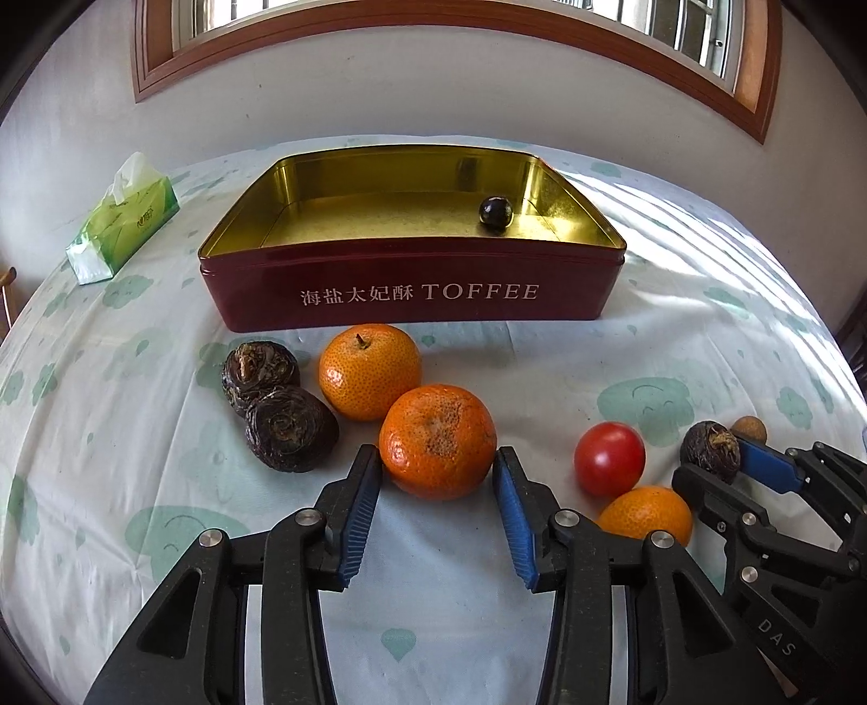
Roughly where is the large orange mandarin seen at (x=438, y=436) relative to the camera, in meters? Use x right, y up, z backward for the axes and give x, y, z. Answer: (0.001, -0.022, -0.104)
